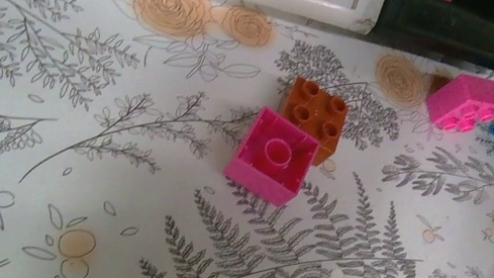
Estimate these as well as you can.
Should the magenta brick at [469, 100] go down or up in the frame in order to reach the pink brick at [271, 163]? down
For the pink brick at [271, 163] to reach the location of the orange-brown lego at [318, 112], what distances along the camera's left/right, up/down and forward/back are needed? 2.3cm to the right, 2.7cm up, 2.3cm forward
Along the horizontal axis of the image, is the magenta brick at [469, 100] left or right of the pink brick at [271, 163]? right
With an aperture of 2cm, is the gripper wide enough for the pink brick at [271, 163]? no
